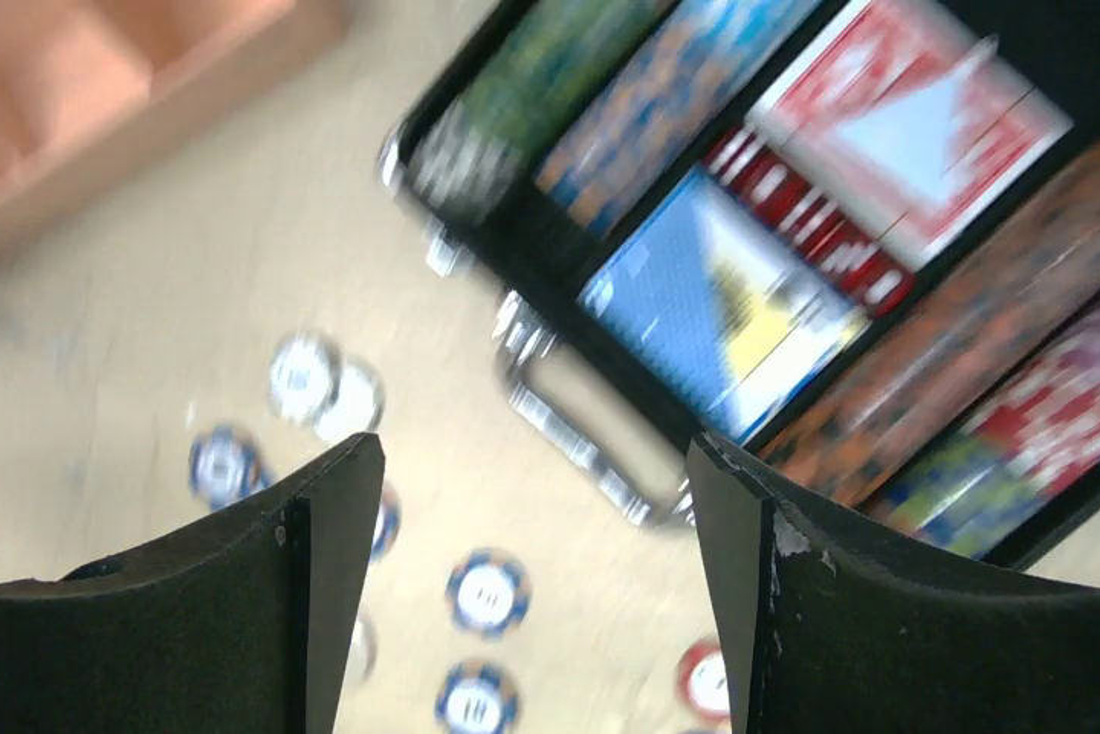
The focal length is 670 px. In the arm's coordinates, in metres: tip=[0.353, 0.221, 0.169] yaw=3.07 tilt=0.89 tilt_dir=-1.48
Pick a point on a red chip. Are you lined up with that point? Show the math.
Red chip: pixel (703, 679)
Where the gripper would land if lowered straight down: (608, 402)
Gap right in the picture: about 0.043 m
Gap up in the picture: about -0.127 m
Picture right, in the arm's axes = (cos(yaw), sin(yaw)) = (cos(3.07), sin(3.07)) = (-0.997, 0.072)
Picture up, in the arm's axes = (-sin(yaw), cos(yaw)) = (-0.072, -0.997)
Move = gap right * picture right + gap up * picture up = 0.043 * (-0.997, 0.072) + (-0.127) * (-0.072, -0.997) = (-0.034, 0.130) m
Target = tip + move = (0.353, 0.221) + (-0.034, 0.130) = (0.319, 0.351) m
Length of the move = sqrt((-0.034)^2 + 0.130^2) = 0.134 m
Lined up (within 0.02 m)? 0.134 >= 0.02, so no
